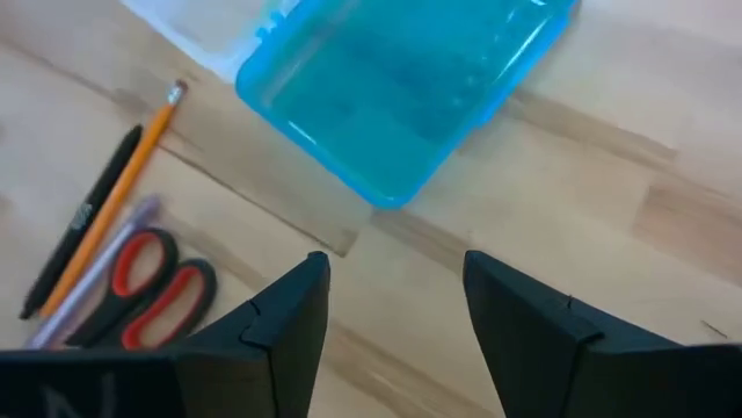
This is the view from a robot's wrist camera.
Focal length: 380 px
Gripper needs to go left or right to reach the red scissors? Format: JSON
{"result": "left"}

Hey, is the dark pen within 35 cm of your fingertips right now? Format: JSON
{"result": true}

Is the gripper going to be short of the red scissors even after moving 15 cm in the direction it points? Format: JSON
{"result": false}

